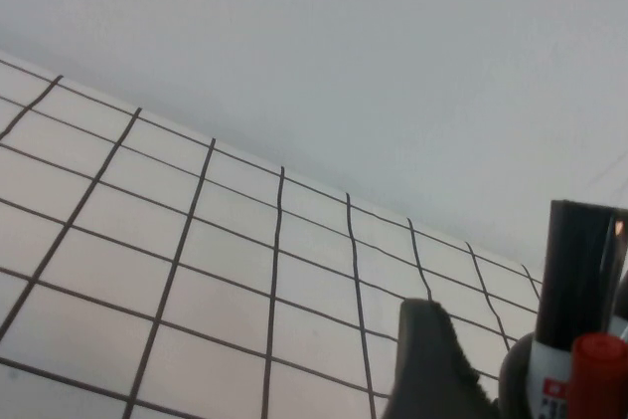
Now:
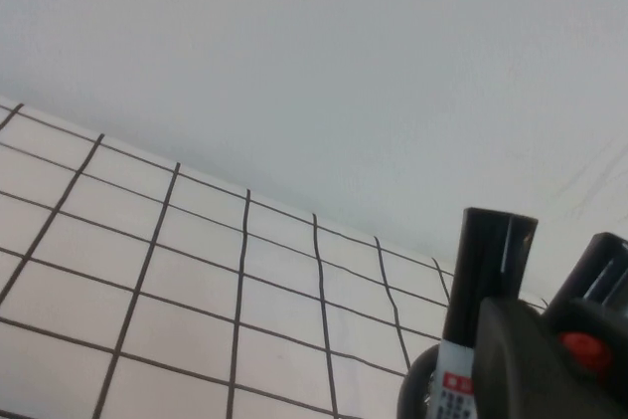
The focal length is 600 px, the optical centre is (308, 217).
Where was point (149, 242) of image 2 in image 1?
[186, 215]
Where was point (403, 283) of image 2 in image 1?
[437, 266]
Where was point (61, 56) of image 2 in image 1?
[101, 27]
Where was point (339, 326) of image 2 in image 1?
[373, 306]
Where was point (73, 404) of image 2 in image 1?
[115, 369]
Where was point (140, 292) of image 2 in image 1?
[179, 263]
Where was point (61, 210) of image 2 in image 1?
[101, 180]
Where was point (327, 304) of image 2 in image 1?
[361, 283]
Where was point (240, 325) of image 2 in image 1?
[276, 300]
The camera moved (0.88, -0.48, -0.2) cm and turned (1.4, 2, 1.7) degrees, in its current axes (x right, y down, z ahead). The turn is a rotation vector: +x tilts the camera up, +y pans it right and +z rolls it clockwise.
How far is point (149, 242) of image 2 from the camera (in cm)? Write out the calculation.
In image 1: (186, 215)
Lens distortion: small
With the camera's turn undone = (186, 215) rotated by (-1.4, -2, -1.7) degrees = (164, 234)
Disparity in x = 164 − 149 = 15 px
Pixels from centre = 164 − 308 = -144 px
Depth = (focal length × move right − pixels from centre × move ahead) ÷ disparity = (600 × 0.88 − (-144) × (-0.2)) ÷ 15 = (528 − 28.8) ÷ 15 = 499.2 ÷ 15 = 33.3 cm
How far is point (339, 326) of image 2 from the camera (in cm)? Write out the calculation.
In image 1: (373, 306)
Lens distortion: small
With the camera's turn undone = (373, 306) rotated by (-1.4, -2, -1.7) degrees = (355, 319)
Disparity in x = 355 − 339 = 16 px
Pixels from centre = 355 − 308 = 47 px
Depth = (focal length × move right − pixels from centre × move ahead) ÷ disparity = (600 × 0.88 − 47 × (-0.2)) ÷ 16 = (528 − (-9.4)) ÷ 16 = 537.4 ÷ 16 = 33.6 cm
